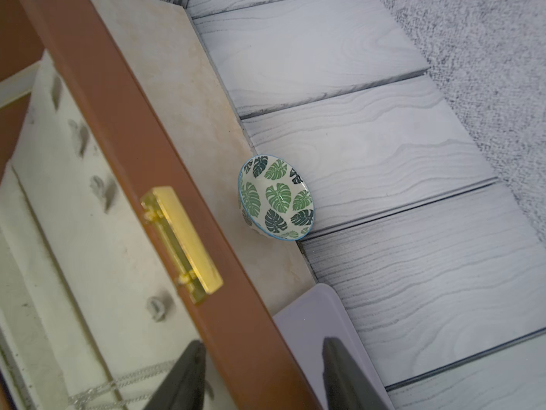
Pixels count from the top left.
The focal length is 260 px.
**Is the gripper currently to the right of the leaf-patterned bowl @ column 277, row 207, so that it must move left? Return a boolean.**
false

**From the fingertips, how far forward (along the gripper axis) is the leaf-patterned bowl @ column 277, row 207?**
Around 273 mm to go.

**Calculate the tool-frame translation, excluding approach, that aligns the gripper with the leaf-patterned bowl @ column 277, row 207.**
Shift 20 mm right and 97 mm down.

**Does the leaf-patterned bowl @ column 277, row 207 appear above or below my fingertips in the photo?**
The leaf-patterned bowl @ column 277, row 207 appears above the fingertips in the photo.

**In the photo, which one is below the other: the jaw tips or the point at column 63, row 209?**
The jaw tips appear below the point at column 63, row 209 in the photo.

